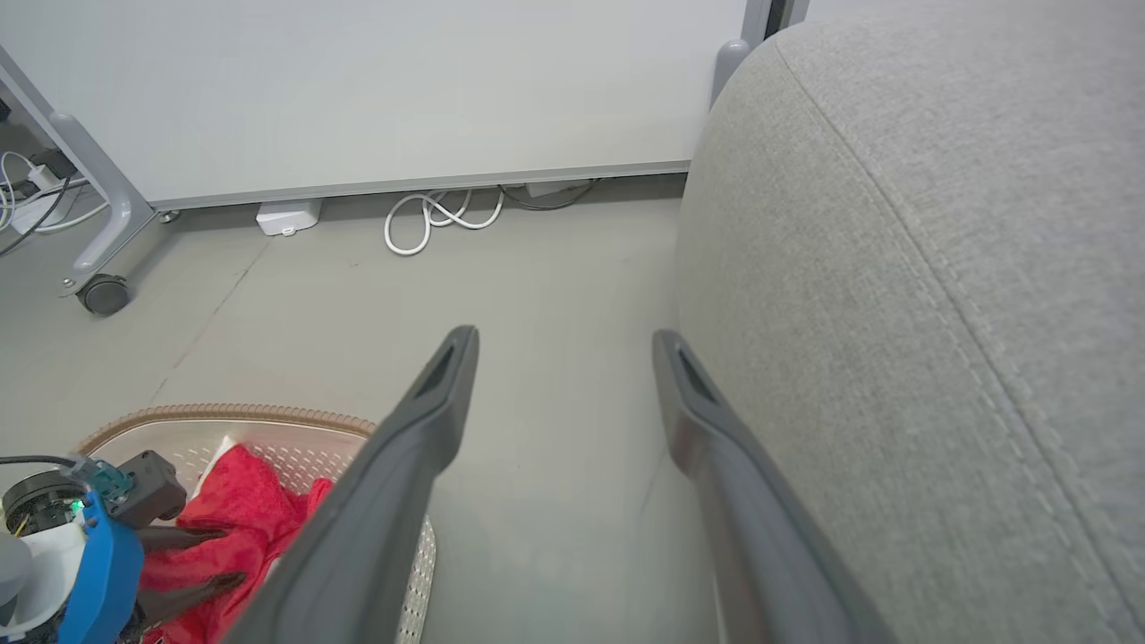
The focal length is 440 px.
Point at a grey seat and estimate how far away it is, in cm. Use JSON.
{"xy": [912, 262], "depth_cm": 13.9}
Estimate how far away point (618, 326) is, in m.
0.555
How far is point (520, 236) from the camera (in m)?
0.686
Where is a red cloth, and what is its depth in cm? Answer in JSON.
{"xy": [244, 506], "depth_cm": 32.0}
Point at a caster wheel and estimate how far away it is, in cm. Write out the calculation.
Location: (105, 296)
Endpoints: (89, 310), (123, 278)
Span in the image = sqrt((123 - 89)**2 + (310 - 278)**2) = 47 px
Real span ~ 6.7 cm
Depth = focal length * real span / span in the image = 440 * 6.7 / 47 = 62.7 cm
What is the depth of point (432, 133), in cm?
61.5
